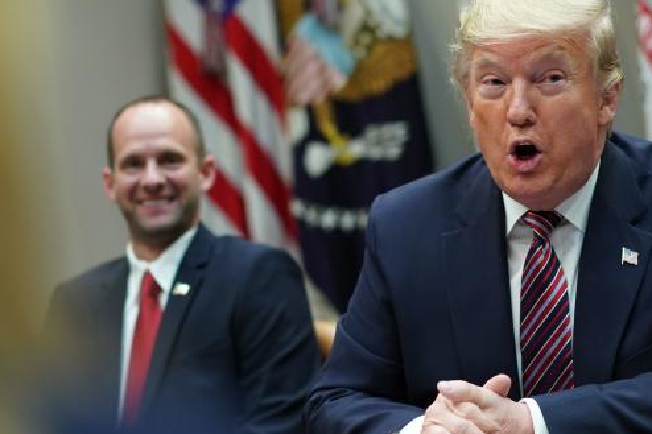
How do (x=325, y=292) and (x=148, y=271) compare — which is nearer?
(x=148, y=271)

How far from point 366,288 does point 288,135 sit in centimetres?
284

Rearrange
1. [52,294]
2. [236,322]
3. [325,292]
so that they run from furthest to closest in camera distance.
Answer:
[325,292]
[236,322]
[52,294]

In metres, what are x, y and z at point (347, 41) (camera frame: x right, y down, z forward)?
(0.08, -0.68, 5.52)

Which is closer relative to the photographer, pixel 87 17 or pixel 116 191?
pixel 116 191

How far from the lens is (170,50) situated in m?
5.67

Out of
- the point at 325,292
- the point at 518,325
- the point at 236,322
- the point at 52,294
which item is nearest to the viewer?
the point at 52,294

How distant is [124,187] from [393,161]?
58.0 inches

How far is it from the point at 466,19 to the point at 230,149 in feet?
9.41

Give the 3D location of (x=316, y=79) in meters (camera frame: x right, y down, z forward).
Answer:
(-0.04, -0.53, 5.50)

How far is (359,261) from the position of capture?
216 inches

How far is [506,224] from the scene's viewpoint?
2711 millimetres

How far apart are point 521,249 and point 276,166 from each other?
305cm

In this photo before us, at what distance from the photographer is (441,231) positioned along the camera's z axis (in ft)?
8.94

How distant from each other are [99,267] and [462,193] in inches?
68.8

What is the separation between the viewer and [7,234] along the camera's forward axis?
17.2 inches

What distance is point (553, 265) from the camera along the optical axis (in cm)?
260

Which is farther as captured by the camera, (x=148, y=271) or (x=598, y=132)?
(x=148, y=271)

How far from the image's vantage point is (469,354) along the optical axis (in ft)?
8.52

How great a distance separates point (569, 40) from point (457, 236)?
0.45 meters

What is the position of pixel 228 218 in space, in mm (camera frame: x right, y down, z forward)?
(-385, 5, 5617)

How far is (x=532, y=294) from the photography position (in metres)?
2.58

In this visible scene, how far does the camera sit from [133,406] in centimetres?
392
